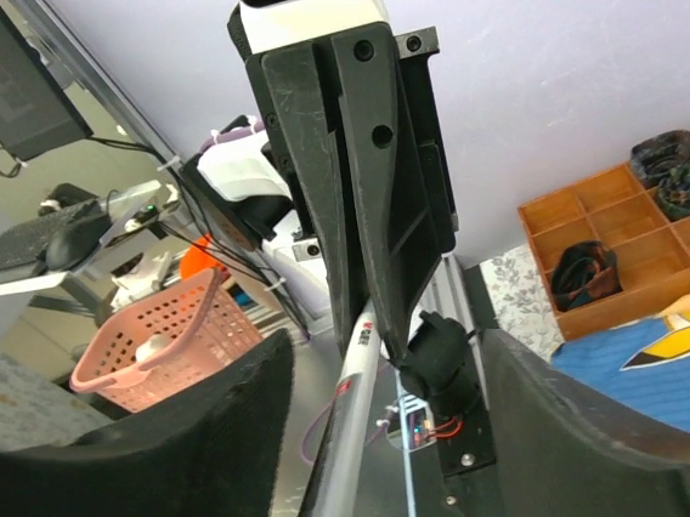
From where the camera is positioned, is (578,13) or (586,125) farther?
(586,125)

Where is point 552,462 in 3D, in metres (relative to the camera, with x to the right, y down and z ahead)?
(0.033, 0.033, 0.080)

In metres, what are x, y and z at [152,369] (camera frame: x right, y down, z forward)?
(-0.292, 0.171, 0.825)

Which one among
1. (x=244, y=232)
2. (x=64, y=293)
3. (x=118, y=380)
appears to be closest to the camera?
(x=244, y=232)

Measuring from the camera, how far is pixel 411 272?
8.32 inches

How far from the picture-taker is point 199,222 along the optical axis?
2.764 ft

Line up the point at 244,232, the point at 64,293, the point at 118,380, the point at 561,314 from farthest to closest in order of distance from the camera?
the point at 64,293
the point at 118,380
the point at 561,314
the point at 244,232

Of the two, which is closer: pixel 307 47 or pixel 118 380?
pixel 307 47

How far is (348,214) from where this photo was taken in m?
0.192

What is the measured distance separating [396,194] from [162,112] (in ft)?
2.111

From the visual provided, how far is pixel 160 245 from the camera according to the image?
4.989 feet

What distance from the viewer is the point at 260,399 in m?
0.107

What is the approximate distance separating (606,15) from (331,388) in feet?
2.166

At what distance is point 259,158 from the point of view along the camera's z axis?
0.454 metres

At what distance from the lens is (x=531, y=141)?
778mm

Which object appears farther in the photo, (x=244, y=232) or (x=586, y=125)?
(x=586, y=125)

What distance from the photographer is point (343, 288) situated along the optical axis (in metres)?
0.182

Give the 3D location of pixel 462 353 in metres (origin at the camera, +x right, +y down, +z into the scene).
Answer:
(0.136, 0.110, 0.595)

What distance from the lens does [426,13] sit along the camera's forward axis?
68.1cm

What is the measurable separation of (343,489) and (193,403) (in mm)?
35

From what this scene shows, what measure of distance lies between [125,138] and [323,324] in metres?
0.433

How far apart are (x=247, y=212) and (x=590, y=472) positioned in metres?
0.534

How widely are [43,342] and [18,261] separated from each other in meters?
2.150
